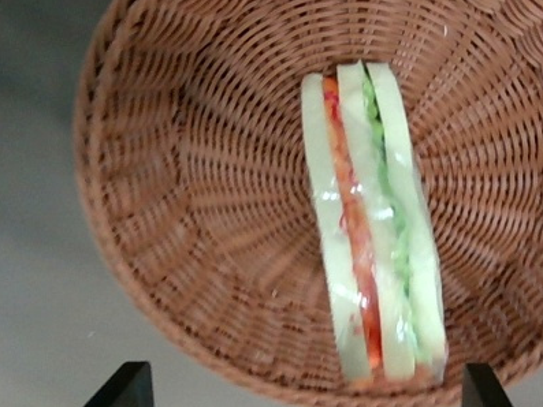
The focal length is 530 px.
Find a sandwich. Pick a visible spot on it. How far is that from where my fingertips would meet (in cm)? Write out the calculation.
Where the fingertips would meet: pixel (311, 370), depth ~ 16.3 cm
Sandwich: pixel (367, 193), depth ~ 24.4 cm
Forward = object depth - fingertip depth = 24.4 - 16.3 = 8.1 cm
Right of the fingertips ~ 1.9 cm
Down from the fingertips ~ -5.6 cm
Distance = sqrt(forward**2 + right**2 + down**2) = sqrt(8.1**2 + 1.9**2 + (-5.6)**2) = 10.0 cm
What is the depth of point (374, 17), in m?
0.270
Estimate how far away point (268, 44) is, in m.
0.281
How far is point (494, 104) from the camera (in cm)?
28.3
